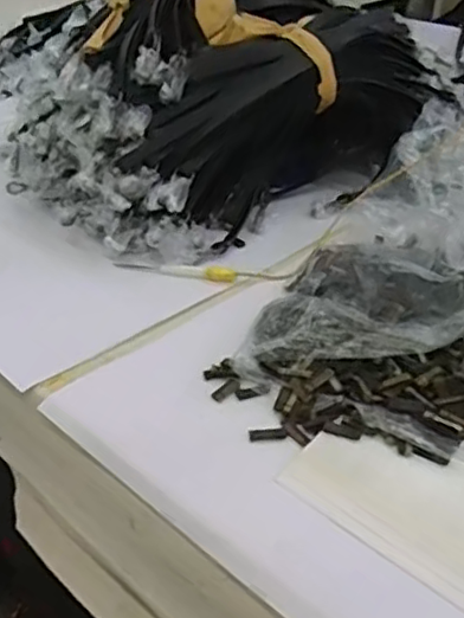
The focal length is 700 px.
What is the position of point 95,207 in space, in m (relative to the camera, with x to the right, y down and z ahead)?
(-0.151, -0.112, 0.767)

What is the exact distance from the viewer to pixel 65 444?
542 millimetres

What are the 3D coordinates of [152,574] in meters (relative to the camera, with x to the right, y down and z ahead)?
(-0.057, 0.190, 0.492)

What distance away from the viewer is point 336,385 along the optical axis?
1.867 ft

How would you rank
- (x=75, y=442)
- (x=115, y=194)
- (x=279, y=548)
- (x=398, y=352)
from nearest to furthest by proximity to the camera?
(x=279, y=548) < (x=75, y=442) < (x=398, y=352) < (x=115, y=194)

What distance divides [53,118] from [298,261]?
328 mm

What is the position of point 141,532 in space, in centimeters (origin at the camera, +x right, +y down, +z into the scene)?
(-6.5, 16.0, 49.5)

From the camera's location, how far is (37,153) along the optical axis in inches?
33.25

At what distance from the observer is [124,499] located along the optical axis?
503 millimetres

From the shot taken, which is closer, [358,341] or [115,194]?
[358,341]

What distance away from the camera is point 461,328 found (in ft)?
1.848

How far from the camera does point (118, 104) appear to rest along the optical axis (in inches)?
29.35

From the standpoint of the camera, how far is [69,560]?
55.9 centimetres

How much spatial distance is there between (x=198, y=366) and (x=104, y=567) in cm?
18.2

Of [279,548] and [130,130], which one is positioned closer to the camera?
[279,548]

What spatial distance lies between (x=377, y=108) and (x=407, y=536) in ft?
1.920

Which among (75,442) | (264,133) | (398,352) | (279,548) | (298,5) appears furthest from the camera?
(298,5)

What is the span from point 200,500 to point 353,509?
0.350 ft

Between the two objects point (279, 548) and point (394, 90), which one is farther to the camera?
point (394, 90)

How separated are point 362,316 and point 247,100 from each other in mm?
307

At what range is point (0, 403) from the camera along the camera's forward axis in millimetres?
612

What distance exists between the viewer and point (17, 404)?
0.593 m

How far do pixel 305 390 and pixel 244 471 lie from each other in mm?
97
